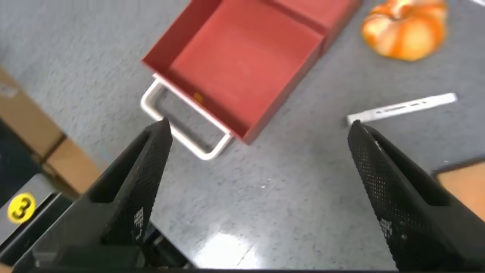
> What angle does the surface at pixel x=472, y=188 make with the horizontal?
1 degree
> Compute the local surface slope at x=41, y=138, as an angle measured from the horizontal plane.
13 degrees
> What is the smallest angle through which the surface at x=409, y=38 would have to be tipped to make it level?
31 degrees
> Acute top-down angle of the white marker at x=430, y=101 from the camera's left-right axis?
11 degrees
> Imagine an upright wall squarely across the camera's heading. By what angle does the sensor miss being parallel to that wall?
74 degrees
